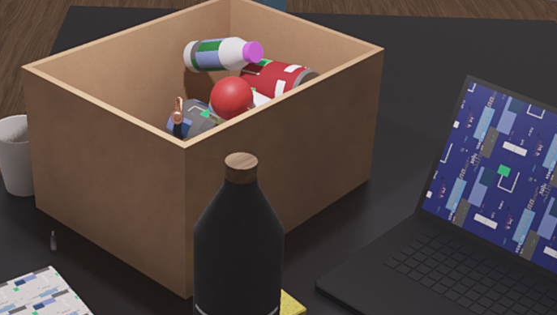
How far would I have to move to get from the bottle at (221, 54) to the bolt at (178, 112) in a straight line? [meters] -> 0.10
How far are the spot at (131, 102) and the spot at (396, 112) from each other? [meters] -> 0.49
Depth to the bottle at (221, 54), please. [meters] -> 1.32
delta depth the spot at (396, 112) vs the bolt at (178, 112)? [meters] -> 0.28
